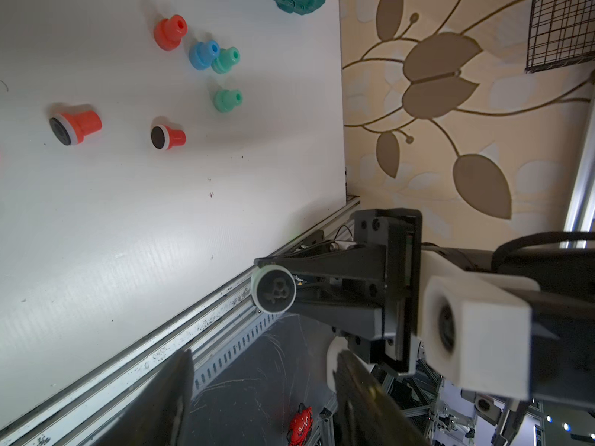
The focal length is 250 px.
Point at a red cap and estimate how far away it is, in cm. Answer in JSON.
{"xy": [170, 30], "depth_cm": 26.6}
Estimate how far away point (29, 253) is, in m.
0.226
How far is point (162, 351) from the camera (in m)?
0.329
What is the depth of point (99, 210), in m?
0.262
